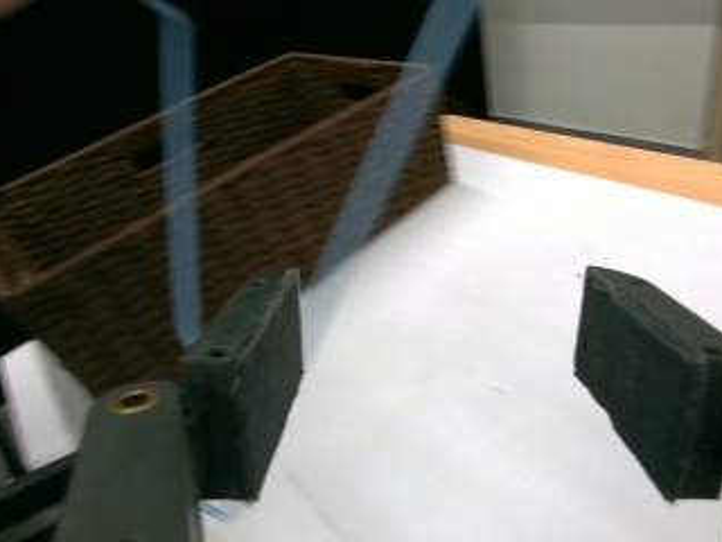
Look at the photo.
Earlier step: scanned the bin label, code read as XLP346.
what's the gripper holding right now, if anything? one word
Nothing
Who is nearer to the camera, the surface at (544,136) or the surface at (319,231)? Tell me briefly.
Pretty sure it's the surface at (319,231).
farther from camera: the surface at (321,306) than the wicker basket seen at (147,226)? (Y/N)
Y.
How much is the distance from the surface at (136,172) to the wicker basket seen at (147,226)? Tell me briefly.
~10.3 inches
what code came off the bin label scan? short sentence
The bin label code was XLP346.
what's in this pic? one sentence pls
A brown woven basket with a blue ribbon-like strip in front of it sits on a white surface with a wooden edge, with dark gripper fingers in the foreground.
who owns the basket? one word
Unknown
